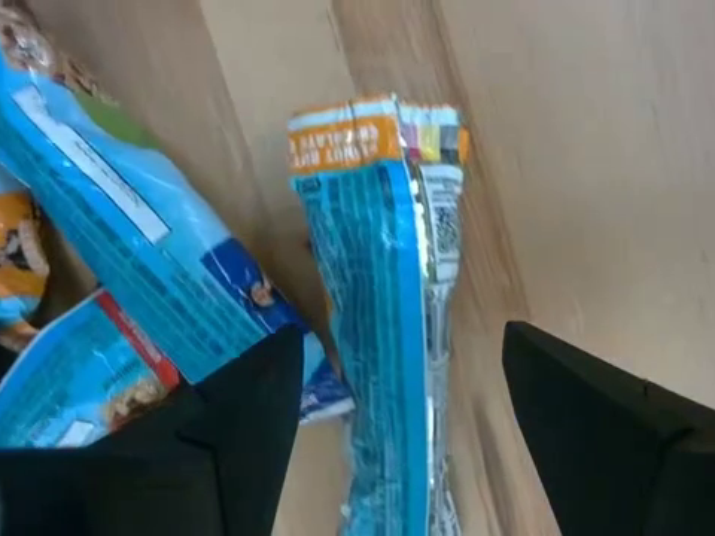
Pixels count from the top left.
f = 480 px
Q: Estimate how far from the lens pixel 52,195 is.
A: 11.5cm.
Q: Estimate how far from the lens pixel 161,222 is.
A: 11.6cm.
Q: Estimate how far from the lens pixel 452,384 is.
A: 13.0cm.
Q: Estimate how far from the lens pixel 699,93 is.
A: 10.3cm.
